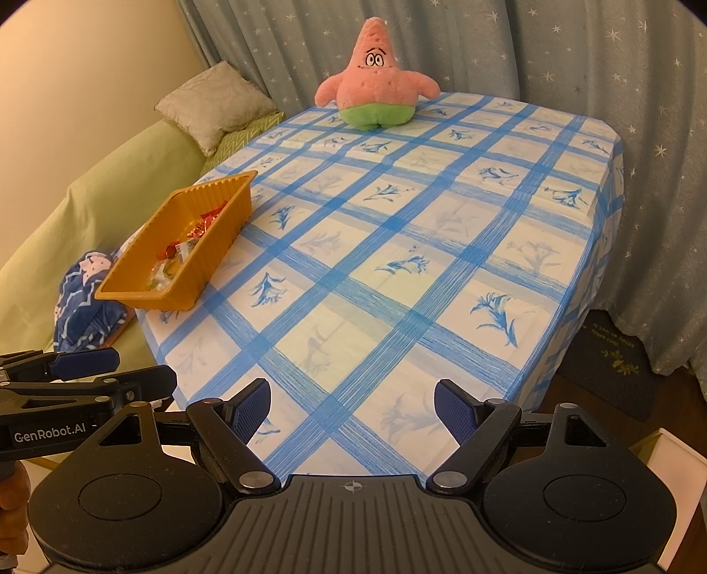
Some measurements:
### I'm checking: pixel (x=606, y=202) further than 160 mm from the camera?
Yes.

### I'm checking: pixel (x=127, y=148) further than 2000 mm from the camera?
No.

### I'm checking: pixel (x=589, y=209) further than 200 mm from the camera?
Yes.

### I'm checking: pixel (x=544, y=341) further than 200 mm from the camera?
Yes.

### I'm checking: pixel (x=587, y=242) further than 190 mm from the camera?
Yes.

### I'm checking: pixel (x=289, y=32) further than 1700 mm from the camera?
No.

